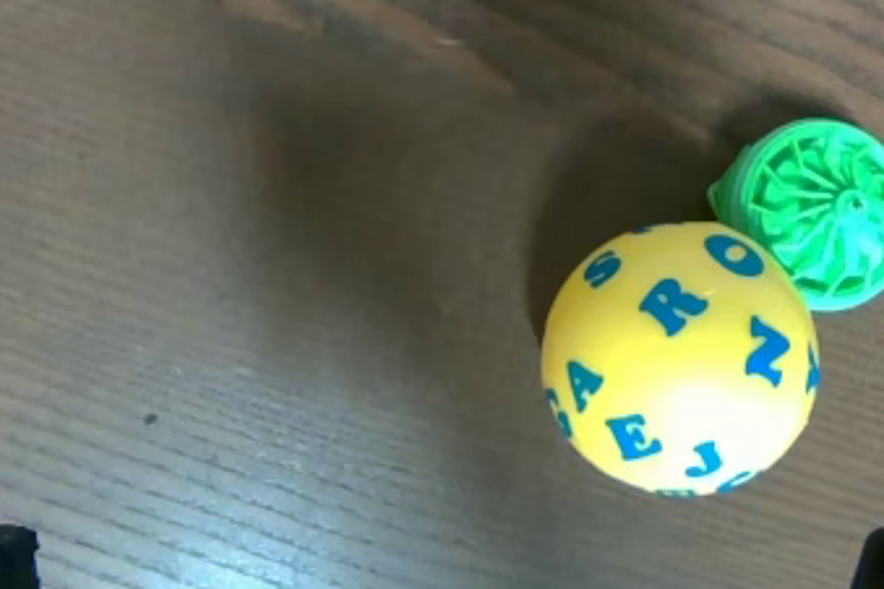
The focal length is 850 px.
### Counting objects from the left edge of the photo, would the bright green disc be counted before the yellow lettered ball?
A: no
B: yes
A

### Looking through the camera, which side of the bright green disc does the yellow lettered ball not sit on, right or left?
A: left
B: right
B

